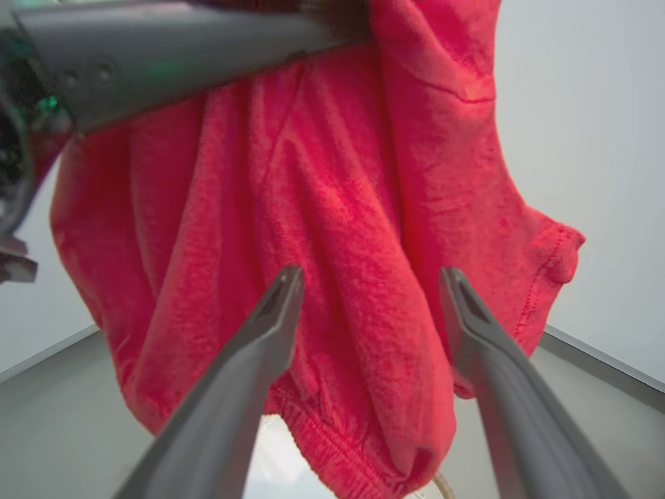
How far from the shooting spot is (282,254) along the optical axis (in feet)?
0.38

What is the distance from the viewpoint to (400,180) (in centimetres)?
11.4

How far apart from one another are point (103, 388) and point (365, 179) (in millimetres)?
671

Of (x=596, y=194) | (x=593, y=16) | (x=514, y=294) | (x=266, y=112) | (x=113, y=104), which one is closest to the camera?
(x=113, y=104)

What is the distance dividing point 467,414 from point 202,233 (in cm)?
60.3

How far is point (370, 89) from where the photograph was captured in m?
0.11

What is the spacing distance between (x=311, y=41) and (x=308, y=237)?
0.187 feet

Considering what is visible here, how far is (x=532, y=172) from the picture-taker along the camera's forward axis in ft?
1.79

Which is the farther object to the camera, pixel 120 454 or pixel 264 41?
pixel 120 454

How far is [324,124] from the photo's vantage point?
10.5 cm

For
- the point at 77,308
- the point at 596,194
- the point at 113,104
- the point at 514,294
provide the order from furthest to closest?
the point at 77,308
the point at 596,194
the point at 514,294
the point at 113,104

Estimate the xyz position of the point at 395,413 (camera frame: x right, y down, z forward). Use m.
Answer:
(0.021, 0.055, 0.114)

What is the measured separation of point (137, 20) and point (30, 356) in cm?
68.1

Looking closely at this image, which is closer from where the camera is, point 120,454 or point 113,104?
point 113,104

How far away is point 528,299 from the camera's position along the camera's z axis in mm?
154

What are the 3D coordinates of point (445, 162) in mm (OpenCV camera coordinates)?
(36, -28, 106)

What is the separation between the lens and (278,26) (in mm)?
86

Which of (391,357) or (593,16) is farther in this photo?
(593,16)

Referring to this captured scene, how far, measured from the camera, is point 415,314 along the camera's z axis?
0.11m

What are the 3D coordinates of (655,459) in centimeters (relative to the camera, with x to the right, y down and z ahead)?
(54.2, 35.4, 50.9)

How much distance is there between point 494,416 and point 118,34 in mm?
111

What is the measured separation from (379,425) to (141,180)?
4.67 inches

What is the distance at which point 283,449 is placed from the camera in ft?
1.51
